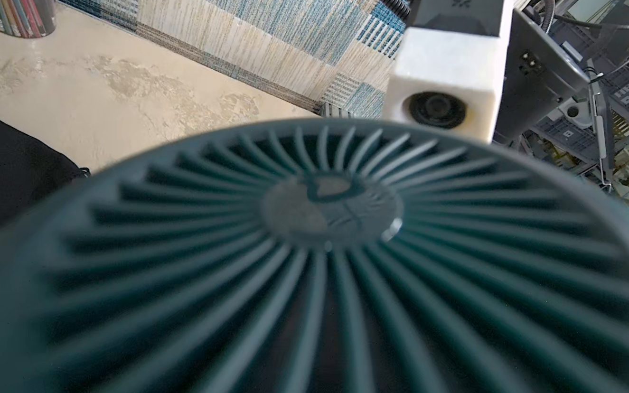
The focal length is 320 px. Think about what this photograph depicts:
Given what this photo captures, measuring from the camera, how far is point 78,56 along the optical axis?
53.5 centimetres

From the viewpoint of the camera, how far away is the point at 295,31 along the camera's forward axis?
2.132 feet

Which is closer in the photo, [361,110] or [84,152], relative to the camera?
[84,152]

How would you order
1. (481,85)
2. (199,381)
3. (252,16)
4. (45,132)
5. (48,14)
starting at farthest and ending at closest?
(252,16) > (48,14) > (45,132) > (481,85) > (199,381)

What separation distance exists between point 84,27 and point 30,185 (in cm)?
31.3

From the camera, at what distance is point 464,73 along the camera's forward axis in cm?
9.1

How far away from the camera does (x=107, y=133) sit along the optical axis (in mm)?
501

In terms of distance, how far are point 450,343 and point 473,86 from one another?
0.069m

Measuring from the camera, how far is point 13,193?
0.407 meters

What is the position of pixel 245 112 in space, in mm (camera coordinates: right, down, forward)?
(-141, -164, 648)

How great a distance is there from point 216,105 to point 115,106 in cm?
16.4

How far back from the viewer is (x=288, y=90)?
0.775 m

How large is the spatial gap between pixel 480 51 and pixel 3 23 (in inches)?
26.94

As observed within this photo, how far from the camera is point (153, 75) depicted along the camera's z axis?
1.926 feet

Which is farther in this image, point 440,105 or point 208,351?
point 440,105

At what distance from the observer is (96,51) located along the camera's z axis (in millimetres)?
556

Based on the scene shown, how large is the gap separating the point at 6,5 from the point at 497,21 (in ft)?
2.188

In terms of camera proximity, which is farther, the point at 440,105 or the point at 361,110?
the point at 361,110

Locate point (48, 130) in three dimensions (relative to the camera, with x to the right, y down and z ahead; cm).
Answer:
(-37.2, -9.0, 46.6)

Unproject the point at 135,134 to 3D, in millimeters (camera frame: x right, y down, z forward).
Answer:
(-284, -95, 520)

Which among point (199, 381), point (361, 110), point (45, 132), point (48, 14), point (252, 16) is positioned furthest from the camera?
point (361, 110)

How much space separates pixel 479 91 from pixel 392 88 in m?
0.028

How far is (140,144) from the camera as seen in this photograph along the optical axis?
518 millimetres
